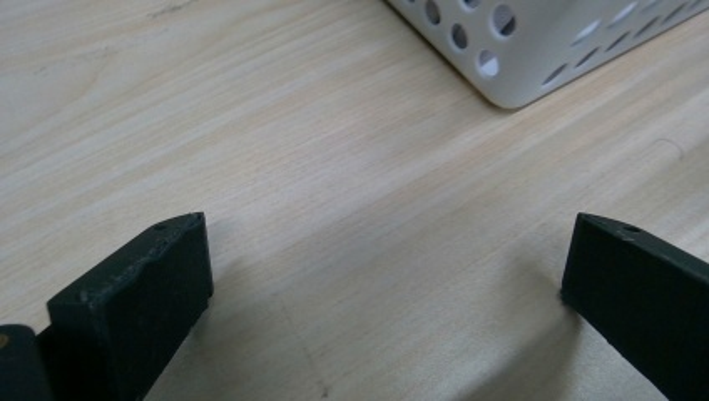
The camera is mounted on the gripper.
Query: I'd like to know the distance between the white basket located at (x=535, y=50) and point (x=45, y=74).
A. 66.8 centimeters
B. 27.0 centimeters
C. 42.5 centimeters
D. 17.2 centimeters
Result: D
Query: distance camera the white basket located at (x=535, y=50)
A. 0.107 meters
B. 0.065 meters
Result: A
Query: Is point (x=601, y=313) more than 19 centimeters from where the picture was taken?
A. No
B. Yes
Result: A
